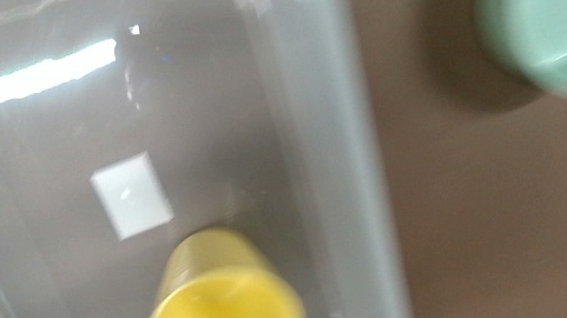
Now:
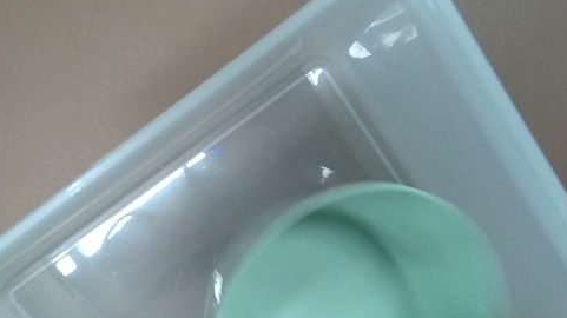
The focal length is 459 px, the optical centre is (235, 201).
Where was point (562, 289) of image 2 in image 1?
[364, 176]
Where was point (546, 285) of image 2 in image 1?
[352, 169]
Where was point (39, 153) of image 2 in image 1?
out of view
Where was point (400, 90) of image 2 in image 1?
out of view
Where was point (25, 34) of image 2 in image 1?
out of view
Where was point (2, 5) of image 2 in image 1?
out of view
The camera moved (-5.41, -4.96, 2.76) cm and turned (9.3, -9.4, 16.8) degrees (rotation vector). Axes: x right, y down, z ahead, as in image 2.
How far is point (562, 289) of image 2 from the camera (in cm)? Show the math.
Same point in image 1: (364, 176)
Lens distortion: small
Corrected for the turn = (364, 176) rotated by (-9.3, 9.4, -16.8) degrees = (446, 201)
Disparity in x = 446 − 562 = -116 px
Pixels from centre = 446 − 235 = 211 px
Depth = (focal length × move right − pixels from centre × move ahead) ÷ disparity = (459 × (-5.41) − 211 × 2.76) ÷ (-116) = (-2483.19 − 582.36) ÷ (-116) = -3065.55 ÷ (-116) = 26.4 cm
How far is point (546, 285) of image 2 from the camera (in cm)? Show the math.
Same point in image 1: (352, 169)
Lens distortion: small
Corrected for the turn = (352, 169) rotated by (-9.3, 9.4, -16.8) degrees = (431, 197)
Disparity in x = 431 − 546 = -115 px
Pixels from centre = 431 − 235 = 196 px
Depth = (focal length × move right − pixels from centre × move ahead) ÷ disparity = (459 × (-5.41) − 196 × 2.76) ÷ (-115) = (-2483.19 − 540.96) ÷ (-115) = -3024.15 ÷ (-115) = 26.3 cm
